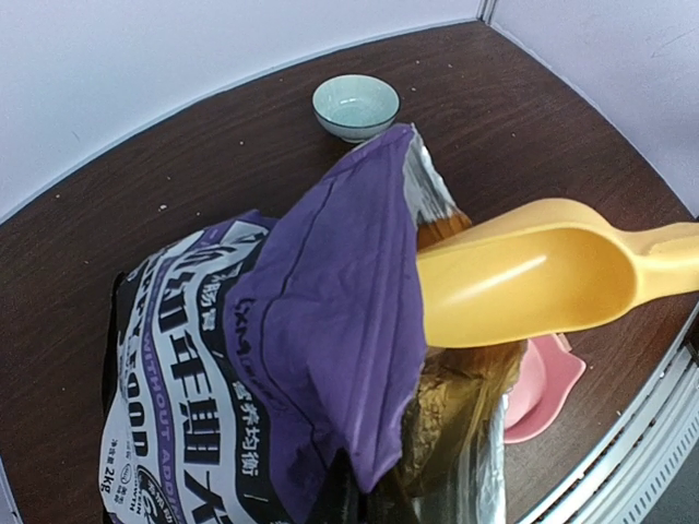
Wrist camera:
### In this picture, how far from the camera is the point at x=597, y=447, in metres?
0.319m

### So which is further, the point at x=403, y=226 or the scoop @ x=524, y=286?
the scoop @ x=524, y=286

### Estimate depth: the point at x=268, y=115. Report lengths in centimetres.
49.5cm

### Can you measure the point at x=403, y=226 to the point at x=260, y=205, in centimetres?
35.0cm

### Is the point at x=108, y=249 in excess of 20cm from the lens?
yes

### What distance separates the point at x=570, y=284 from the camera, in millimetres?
131mm

